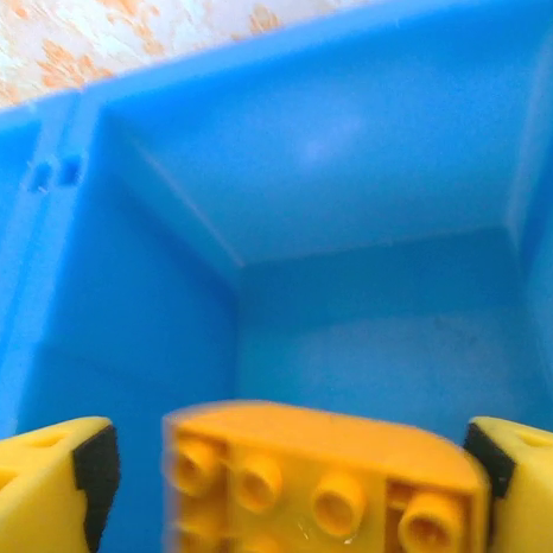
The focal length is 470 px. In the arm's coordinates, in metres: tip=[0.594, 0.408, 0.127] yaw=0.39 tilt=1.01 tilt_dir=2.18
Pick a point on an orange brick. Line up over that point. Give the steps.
Orange brick: at (319, 483)
Where the gripper would land: (290, 438)
Offset right in the picture ≈ 0.008 m
Offset up in the picture ≈ -0.009 m
Picture right, in the arm's axes = (cos(yaw), sin(yaw)) = (cos(0.39), sin(0.39)) = (0.925, 0.380)
Picture up, in the arm's axes = (-sin(yaw), cos(yaw)) = (-0.380, 0.925)
Move = offset right × picture right + offset up × picture up = 0.008 × (0.925, 0.380) + (-0.009) × (-0.380, 0.925) = (0.011, -0.005) m
Target = tip + move = (0.594, 0.408) + (0.011, -0.005) = (0.605, 0.403) m
Length of the move = √(0.011² + (-0.005)²) = 0.012 m
Already lined up (within 0.02 m)? 0.012 < 0.02, so yes
